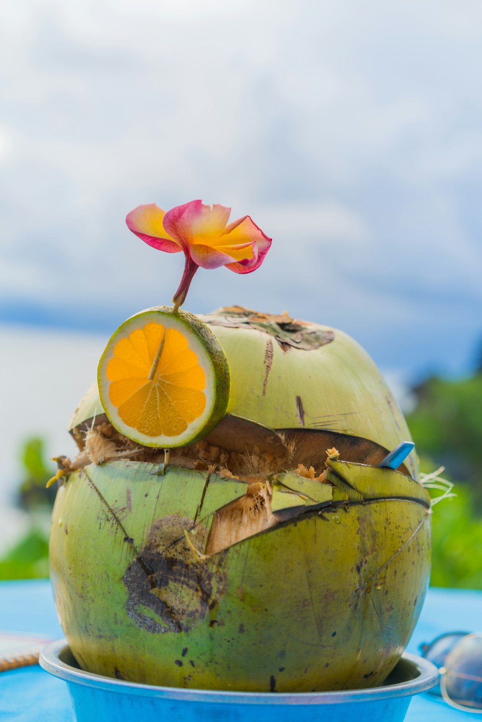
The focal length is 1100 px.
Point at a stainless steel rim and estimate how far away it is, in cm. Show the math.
Pixel: (235, 697)
Edge pixels: (39, 662), (429, 688)
Span in pixels = √((429 − 39)² + (688 − 662)²) = 391 px
Actual span ≈ 17.0 cm
Depth = focal length × actual span ÷ span in pixels = 1100 × 17.0 ÷ 391 = 47.8 cm
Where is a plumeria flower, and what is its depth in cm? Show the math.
Pixel: (201, 238)
Edge pixels: (126, 222), (266, 253)
Span in pixels = √((266 − 126)² + (253 − 222)²) = 143 px
Actual span ≈ 6.2 cm
Depth = focal length × actual span ÷ span in pixels = 1100 × 6.2 ÷ 143 = 47.7 cm
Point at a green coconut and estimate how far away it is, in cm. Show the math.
Pixel: (249, 529)
Edge pixels: (73, 650), (402, 419)
Span in pixels = √((402 − 73)² + (650 − 419)²) = 402 px
Actual span ≈ 17.9 cm
Depth = focal length × actual span ÷ span in pixels = 1100 × 17.9 ÷ 402 = 49.0 cm
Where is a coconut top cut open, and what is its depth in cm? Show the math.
Pixel: (294, 393)
Edge pixels: (95, 384), (401, 413)
Span in pixels = √((401 − 95)² + (413 − 384)²) = 307 px
Actual span ≈ 14.3 cm
Depth = focal length × actual span ÷ span in pixels = 1100 × 14.3 ÷ 307 = 51.2 cm
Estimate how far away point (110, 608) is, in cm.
48.9
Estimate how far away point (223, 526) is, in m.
0.477
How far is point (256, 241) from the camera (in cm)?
48.8
